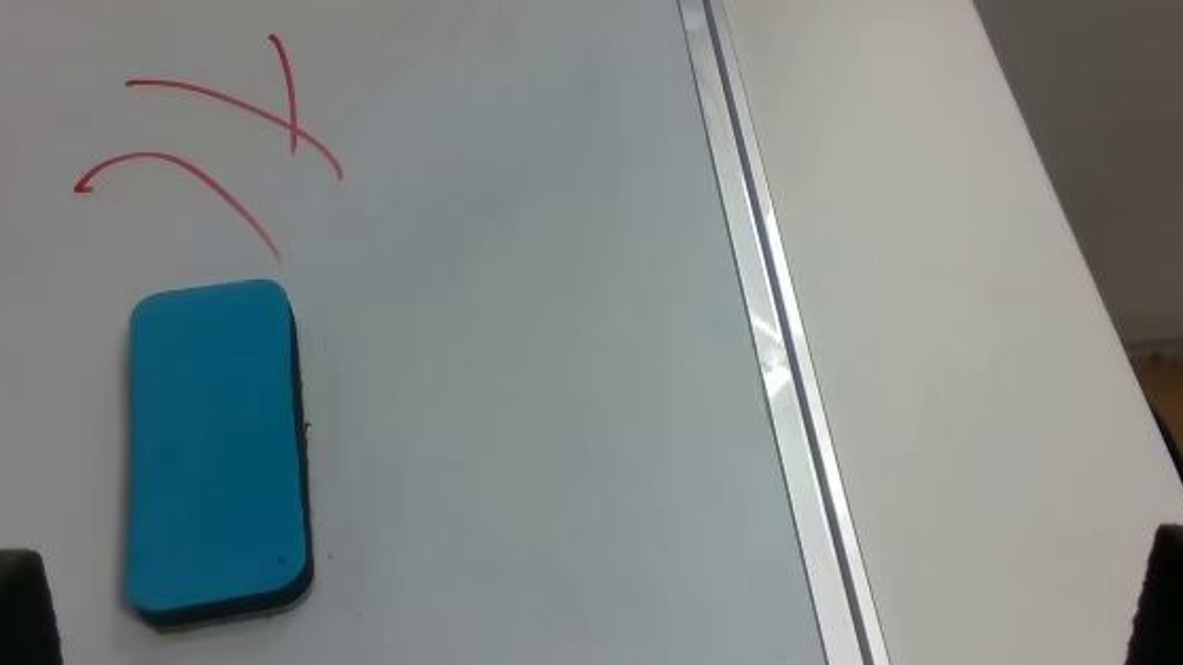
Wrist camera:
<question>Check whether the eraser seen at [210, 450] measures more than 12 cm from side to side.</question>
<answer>no</answer>
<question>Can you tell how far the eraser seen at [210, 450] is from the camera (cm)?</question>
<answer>39.8 cm</answer>
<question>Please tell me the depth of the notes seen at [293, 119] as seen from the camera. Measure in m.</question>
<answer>0.521 m</answer>
